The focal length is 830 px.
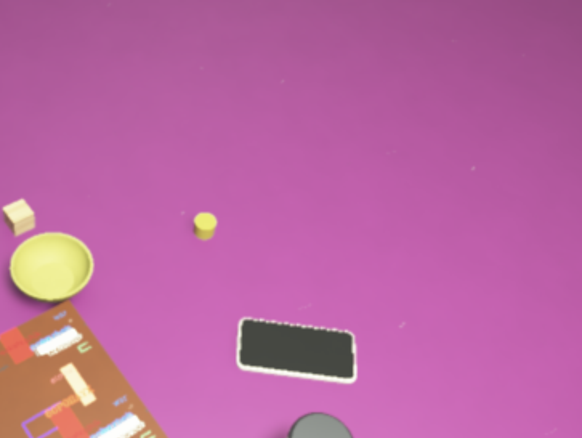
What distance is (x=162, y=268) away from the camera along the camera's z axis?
113.1 cm

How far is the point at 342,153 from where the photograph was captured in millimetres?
1338

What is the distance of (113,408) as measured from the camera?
0.96 m

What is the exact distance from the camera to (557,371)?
115.5cm

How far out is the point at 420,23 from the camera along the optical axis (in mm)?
1598

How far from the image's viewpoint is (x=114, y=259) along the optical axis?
1125 millimetres

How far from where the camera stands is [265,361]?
3.489ft

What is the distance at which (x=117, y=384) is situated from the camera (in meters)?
0.98

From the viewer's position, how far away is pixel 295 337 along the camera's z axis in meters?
1.09
